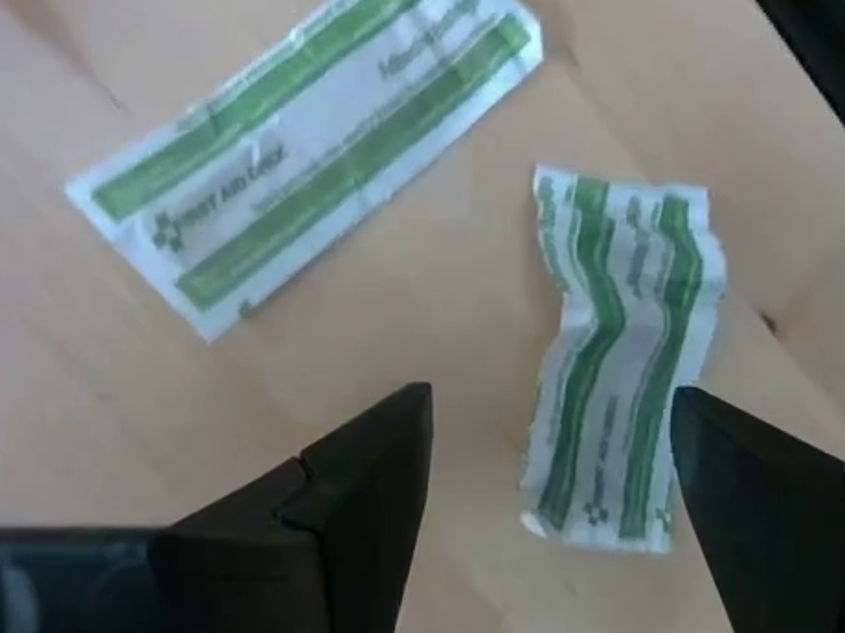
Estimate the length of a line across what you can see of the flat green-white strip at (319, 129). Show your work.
Real span ≈ 3.4 cm
Edge pixels: (259, 57), (380, 202)
Span in pixels = √((380 − 259)² + (202 − 57)²) = 189 px
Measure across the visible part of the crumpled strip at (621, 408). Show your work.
Real span ≈ 7.9 cm
Edge pixels: (615, 549), (631, 185)
Span in pixels = √((631 − 615)² + (549 − 185)²) = 364 px
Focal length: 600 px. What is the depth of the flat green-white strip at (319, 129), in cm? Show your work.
Depth = focal length × real span / span in pixels = 600 × 3.4 / 189 = 10.8 cm
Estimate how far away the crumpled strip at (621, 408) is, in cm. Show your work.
Depth = focal length × real span / span in pixels = 600 × 7.9 / 364 = 13.0 cm
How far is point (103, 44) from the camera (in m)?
0.101
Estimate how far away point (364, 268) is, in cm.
11.4
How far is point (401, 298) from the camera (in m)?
0.116
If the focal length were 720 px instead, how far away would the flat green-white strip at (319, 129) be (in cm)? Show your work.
Depth = focal length × real span / span in pixels = 720 × 3.4 / 189 = 13.0 cm
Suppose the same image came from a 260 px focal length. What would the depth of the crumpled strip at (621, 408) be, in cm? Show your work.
Depth = focal length × real span / span in pixels = 260 × 7.9 / 364 = 5.6 cm
